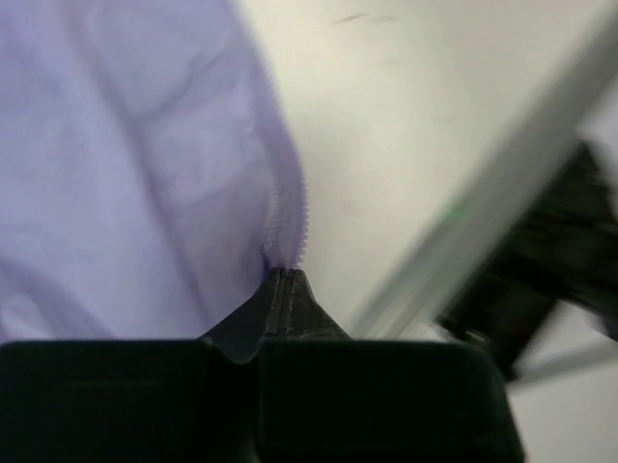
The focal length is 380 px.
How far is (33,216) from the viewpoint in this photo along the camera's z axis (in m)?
0.193

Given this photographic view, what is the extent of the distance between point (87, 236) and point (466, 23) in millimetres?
281

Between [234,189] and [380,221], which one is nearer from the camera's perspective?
[234,189]

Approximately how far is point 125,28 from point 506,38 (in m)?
0.261

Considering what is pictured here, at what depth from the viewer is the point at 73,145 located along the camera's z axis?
0.635 ft

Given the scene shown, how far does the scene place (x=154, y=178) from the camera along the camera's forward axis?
211mm

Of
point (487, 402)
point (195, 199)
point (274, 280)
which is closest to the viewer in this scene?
point (487, 402)

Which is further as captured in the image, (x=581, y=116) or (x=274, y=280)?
(x=581, y=116)

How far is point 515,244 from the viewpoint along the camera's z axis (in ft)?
1.016

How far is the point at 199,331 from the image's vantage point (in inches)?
9.04

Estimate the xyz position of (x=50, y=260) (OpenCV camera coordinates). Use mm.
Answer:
(-131, 16, 198)

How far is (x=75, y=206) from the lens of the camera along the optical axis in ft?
0.653

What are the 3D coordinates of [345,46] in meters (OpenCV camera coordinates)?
(0.026, -0.113, 0.237)

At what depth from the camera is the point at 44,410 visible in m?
0.033

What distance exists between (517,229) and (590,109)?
0.123 m

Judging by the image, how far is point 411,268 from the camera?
286 millimetres

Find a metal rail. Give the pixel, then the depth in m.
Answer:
(483, 212), 0.304 m

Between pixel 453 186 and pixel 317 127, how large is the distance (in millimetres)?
119
